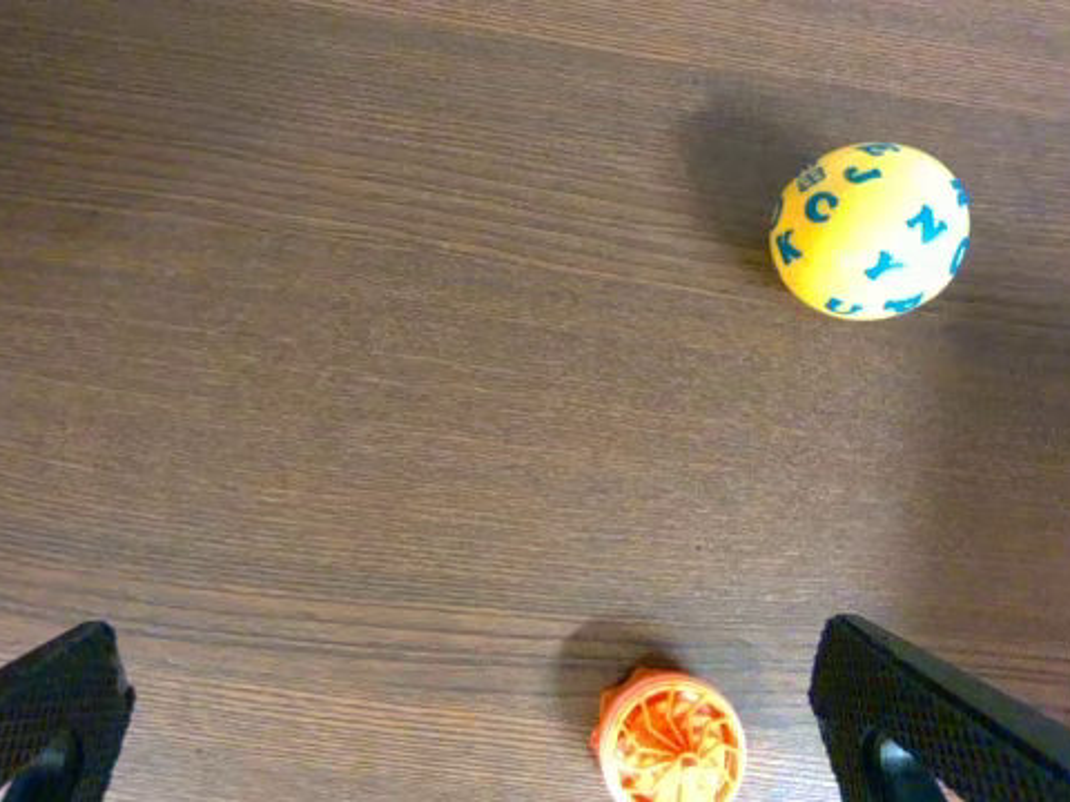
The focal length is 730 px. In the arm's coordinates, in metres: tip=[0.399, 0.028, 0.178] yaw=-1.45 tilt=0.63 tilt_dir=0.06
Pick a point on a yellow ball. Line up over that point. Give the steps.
Yellow ball: at (868, 237)
Going straight down, the gripper lands at: (452, 573)
Offset right in the picture ≈ 0.139 m
Offset up in the picture ≈ 0.117 m
Picture right, in the arm's axes = (cos(yaw), sin(yaw)) = (cos(-1.45), sin(-1.45)) = (0.121, -0.993)
Picture up, in the arm's axes = (-sin(yaw), cos(yaw)) = (0.993, 0.121)
Move = offset right × picture right + offset up × picture up = 0.139 × (0.121, -0.993) + 0.117 × (0.993, 0.121) = (0.133, -0.124) m
New position = tip + move = (0.399, 0.028) + (0.133, -0.124) = (0.532, -0.096) m
Distance to move = √(0.133² + (-0.124)²) = 0.182 m
Lined up before moving (within 0.02 m)? 0.182 ≥ 0.02, so no
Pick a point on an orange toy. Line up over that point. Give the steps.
Orange toy: at (669, 742)
Going straight down, the gripper lands at: (452, 573)
Offset right in the picture ≈ 0.075 m
Offset up in the picture ≈ -0.054 m
Picture right, in the arm's axes = (cos(yaw), sin(yaw)) = (cos(-1.45), sin(-1.45)) = (0.121, -0.993)
Picture up, in the arm's axes = (-sin(yaw), cos(yaw)) = (0.993, 0.121)
Move = offset right × picture right + offset up × picture up = 0.075 × (0.121, -0.993) + (-0.054) × (0.993, 0.121) = (-0.045, -0.081) m
New position = tip + move = (0.399, 0.028) + (-0.045, -0.081) = (0.354, -0.053) m
Distance to move = √((-0.045)² + (-0.081)²) = 0.093 m
Lined up before moving (within 0.02 m)? 0.093 ≥ 0.02, so no
